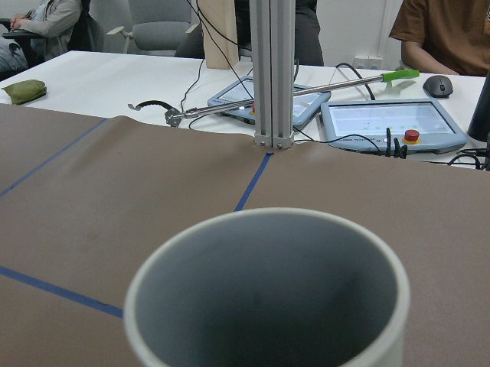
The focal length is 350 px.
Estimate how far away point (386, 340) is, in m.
0.085
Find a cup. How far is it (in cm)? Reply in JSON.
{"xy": [271, 287], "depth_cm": 14.0}
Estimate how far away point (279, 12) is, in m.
0.502
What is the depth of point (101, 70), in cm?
136.0
